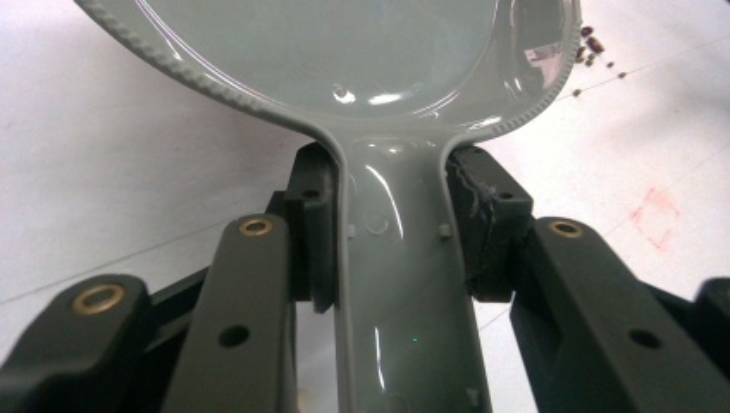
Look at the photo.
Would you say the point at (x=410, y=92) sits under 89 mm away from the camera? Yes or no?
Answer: No.
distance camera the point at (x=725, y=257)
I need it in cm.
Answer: 24.2 cm.
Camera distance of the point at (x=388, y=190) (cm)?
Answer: 9.8 cm.
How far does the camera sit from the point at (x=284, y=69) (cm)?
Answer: 12.1 cm.
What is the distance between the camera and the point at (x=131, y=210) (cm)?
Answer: 14.3 cm.
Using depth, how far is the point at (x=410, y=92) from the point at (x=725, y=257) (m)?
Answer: 0.256 m.
